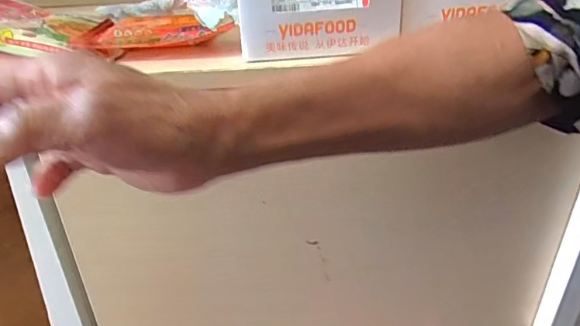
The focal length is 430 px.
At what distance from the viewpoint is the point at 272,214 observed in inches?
15.65

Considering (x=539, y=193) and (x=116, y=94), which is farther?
(x=539, y=193)

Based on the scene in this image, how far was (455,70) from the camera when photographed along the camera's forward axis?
9.25 inches

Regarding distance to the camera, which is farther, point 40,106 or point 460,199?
point 460,199

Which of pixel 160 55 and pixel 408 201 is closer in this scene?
pixel 160 55

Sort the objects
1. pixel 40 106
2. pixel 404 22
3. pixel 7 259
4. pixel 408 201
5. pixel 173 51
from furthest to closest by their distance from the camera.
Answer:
pixel 408 201 → pixel 173 51 → pixel 404 22 → pixel 7 259 → pixel 40 106

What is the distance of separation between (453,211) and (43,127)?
1.210ft

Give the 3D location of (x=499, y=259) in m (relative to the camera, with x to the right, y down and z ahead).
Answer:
(0.211, 0.098, 0.444)

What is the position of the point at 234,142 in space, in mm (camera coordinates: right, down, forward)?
(-27, -10, 206)

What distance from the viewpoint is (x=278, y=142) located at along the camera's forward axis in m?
0.218

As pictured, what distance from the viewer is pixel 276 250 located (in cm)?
42.2

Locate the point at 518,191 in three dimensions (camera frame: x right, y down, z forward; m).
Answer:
(0.214, 0.027, 0.416)

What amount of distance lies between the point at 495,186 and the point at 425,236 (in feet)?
0.262

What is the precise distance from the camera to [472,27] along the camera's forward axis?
9.68 inches

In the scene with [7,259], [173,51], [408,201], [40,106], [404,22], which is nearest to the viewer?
[40,106]

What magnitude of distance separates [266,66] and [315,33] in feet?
0.145

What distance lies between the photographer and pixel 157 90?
0.189 meters

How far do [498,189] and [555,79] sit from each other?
0.639ft

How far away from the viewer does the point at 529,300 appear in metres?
0.464

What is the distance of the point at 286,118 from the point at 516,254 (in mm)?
341

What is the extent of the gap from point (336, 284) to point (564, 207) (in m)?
0.228

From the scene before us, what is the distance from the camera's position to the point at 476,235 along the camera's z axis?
43.6cm

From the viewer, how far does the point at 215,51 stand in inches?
14.74
